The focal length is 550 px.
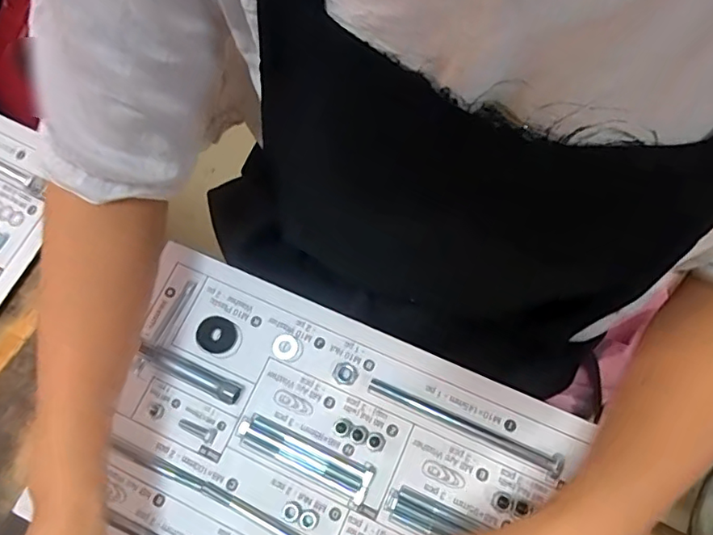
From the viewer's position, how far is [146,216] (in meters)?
0.39

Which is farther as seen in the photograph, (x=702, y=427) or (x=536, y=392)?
(x=536, y=392)

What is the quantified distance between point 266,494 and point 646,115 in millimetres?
353

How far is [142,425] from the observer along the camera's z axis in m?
0.43

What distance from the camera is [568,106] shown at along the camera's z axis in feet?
0.75

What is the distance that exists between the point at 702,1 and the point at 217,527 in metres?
0.42

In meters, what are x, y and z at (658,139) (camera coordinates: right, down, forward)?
(0.126, -0.053, 0.233)

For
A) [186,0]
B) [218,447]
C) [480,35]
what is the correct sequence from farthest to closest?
1. [218,447]
2. [186,0]
3. [480,35]

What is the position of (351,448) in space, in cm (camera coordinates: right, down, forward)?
(-0.4, 13.9, 42.5)

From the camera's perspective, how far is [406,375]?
1.439 ft

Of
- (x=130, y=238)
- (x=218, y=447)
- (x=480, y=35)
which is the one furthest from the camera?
(x=218, y=447)

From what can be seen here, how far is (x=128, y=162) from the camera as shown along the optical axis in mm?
358

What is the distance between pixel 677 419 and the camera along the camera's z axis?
1.019 feet

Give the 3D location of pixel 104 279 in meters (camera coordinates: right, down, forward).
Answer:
(-0.169, 0.008, 0.368)

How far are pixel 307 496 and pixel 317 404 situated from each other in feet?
0.22

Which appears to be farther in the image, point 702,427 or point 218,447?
point 218,447

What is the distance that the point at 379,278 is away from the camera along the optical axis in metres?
0.47

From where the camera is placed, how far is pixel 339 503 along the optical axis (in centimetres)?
41.2

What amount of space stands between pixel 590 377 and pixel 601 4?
378mm

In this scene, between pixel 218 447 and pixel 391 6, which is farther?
pixel 218 447

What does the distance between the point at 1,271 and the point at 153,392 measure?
18.2 centimetres

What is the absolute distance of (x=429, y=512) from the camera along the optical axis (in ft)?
1.33

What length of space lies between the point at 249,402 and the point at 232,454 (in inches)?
1.60
